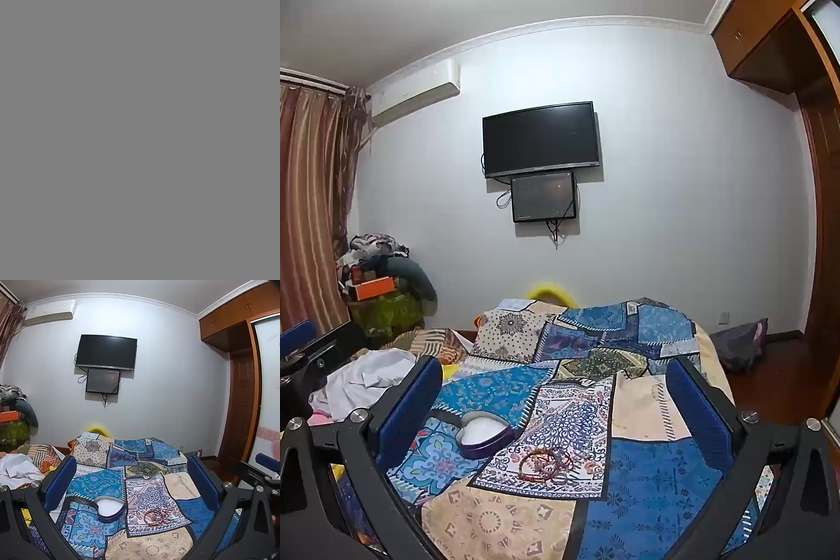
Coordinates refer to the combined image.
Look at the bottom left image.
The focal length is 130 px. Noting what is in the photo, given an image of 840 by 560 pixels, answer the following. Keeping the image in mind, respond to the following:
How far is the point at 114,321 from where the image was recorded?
142.9cm

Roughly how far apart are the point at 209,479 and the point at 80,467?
0.740 m

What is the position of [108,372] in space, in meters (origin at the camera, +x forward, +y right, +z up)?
(1.479, -0.369, 0.568)

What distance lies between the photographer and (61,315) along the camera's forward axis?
1.142 meters

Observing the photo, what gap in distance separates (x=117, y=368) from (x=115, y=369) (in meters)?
0.031

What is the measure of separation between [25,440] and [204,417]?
2.706m

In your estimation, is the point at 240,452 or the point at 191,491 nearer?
the point at 191,491

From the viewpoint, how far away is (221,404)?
202.9 centimetres

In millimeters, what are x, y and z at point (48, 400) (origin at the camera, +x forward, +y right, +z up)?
(1424, -1194, 259)

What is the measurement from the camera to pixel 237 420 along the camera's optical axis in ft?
5.687

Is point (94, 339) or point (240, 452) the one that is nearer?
point (94, 339)

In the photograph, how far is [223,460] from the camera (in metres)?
1.933

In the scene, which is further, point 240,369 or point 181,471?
point 240,369

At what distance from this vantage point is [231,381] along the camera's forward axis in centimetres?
187.1

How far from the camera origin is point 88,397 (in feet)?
5.094

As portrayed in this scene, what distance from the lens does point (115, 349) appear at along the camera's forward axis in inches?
56.93

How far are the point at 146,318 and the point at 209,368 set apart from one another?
4.169 ft

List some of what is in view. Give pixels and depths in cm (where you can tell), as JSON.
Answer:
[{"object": "patchwork bedspread", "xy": [97, 480], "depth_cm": 48.8}, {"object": "dark purple heart-shaped box", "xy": [109, 508], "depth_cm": 33.5}, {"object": "wardrobe", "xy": [278, 392]}, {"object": "TV", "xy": [106, 352], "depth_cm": 143.0}]
